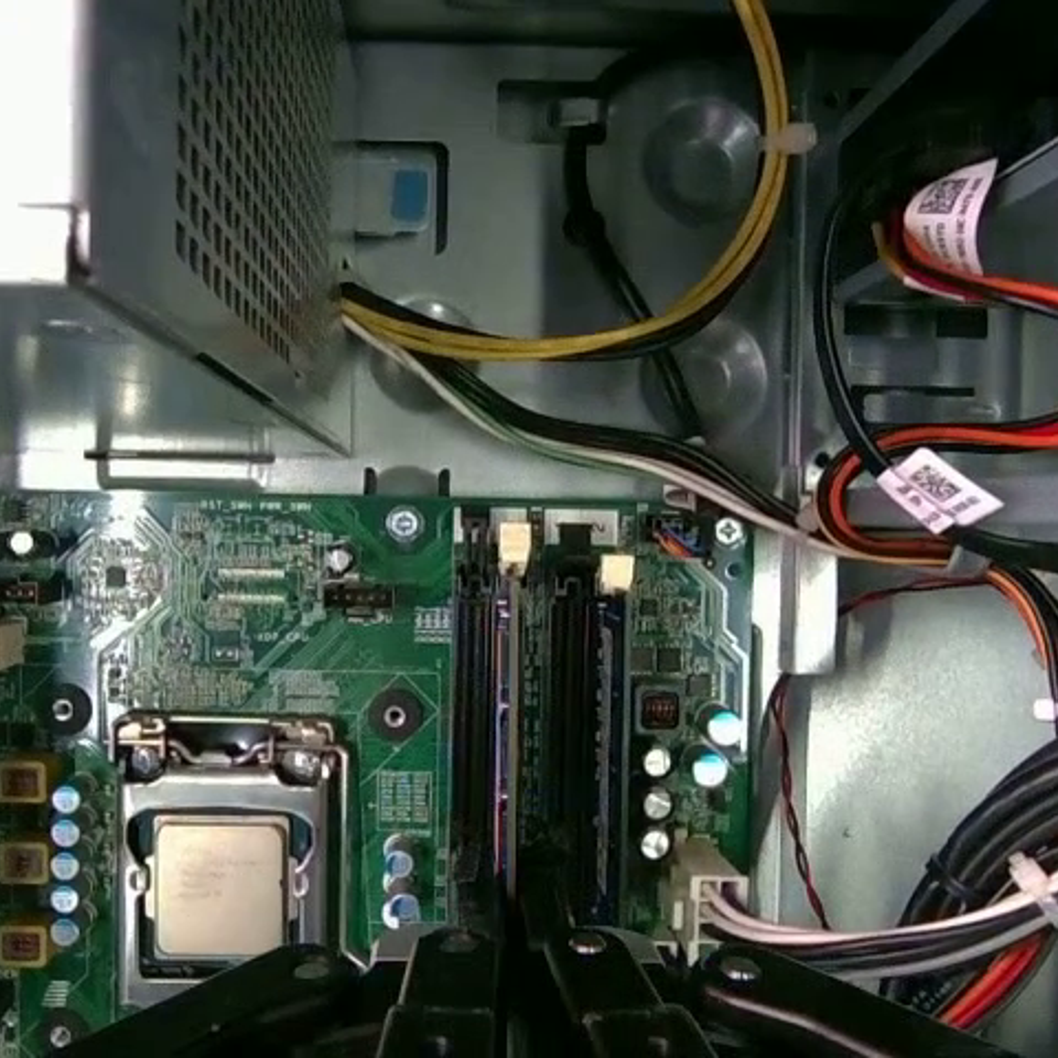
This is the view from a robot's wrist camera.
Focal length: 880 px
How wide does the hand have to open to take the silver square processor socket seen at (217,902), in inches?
1.2
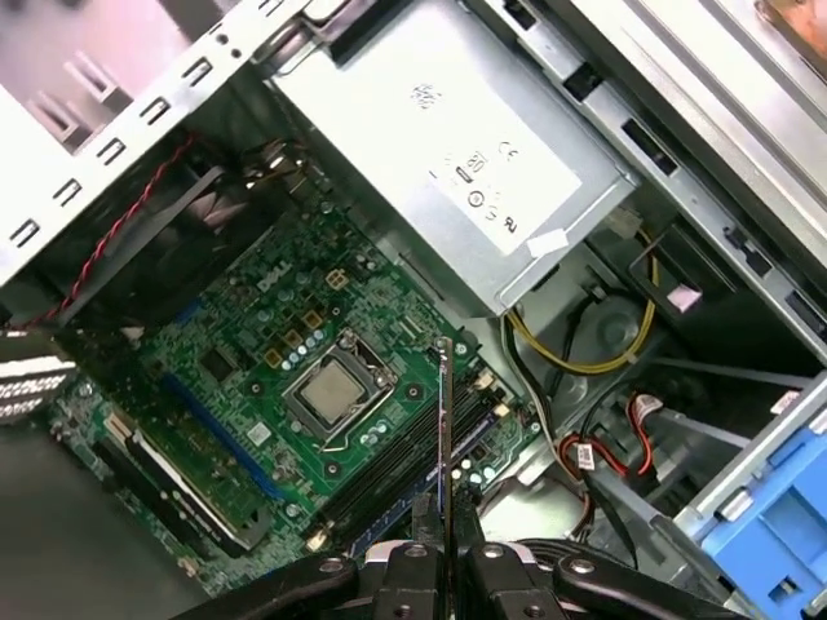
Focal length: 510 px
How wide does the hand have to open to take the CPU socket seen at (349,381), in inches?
2.6
